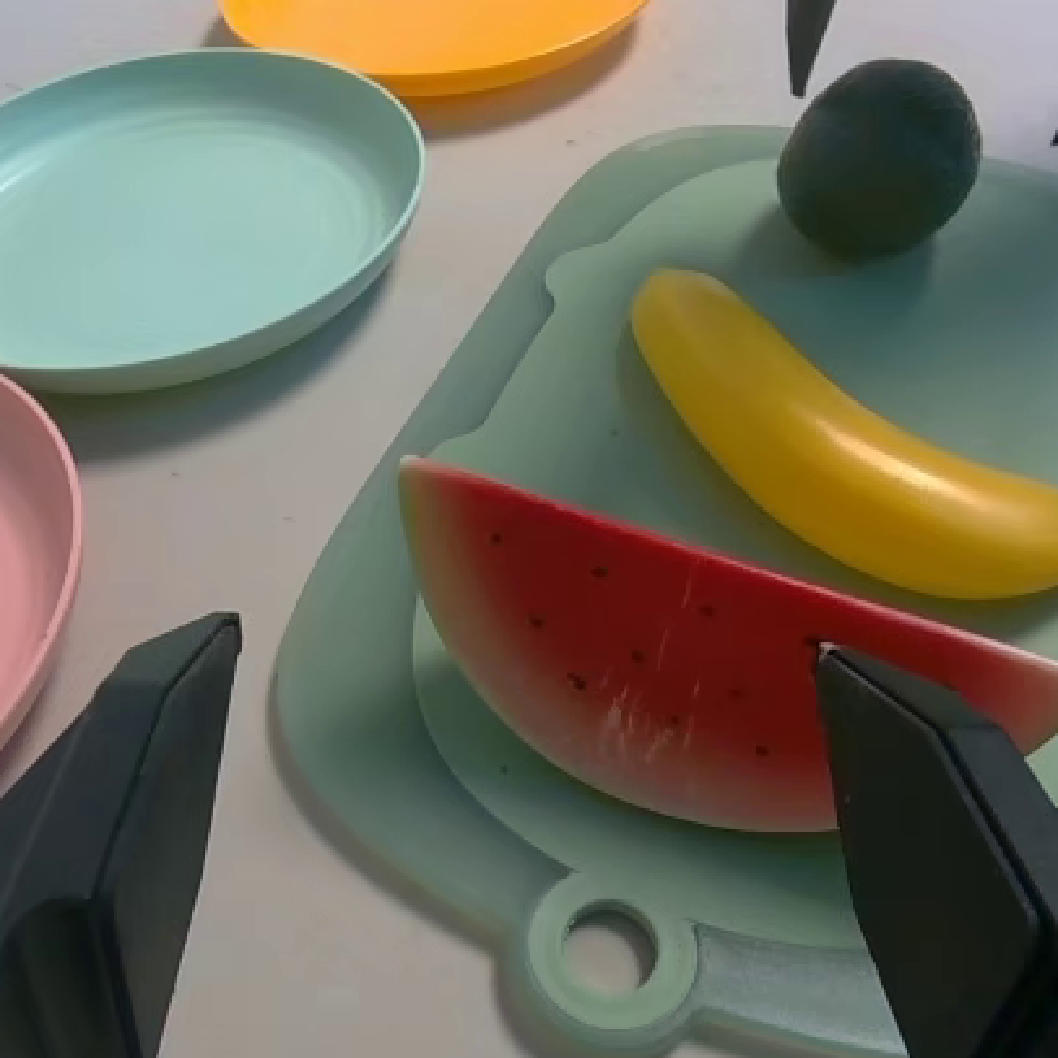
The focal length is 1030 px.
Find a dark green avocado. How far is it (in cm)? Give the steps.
Location: (877, 167)
Edges: (818, 96), (943, 221)
Apparent size = √((943 − 818)² + (221 − 96)²) = 177 px
True size ≈ 5.4 cm
Depth = focal length × true size / apparent size = 1030 × 5.4 / 177 = 31.4 cm
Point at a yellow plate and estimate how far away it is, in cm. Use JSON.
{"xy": [438, 37], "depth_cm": 43.4}
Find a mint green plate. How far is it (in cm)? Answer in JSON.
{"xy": [149, 219], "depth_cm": 36.7}
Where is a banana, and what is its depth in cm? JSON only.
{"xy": [937, 523], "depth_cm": 22.6}
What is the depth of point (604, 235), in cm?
34.4
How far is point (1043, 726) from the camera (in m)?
0.164
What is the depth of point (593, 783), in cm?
20.5
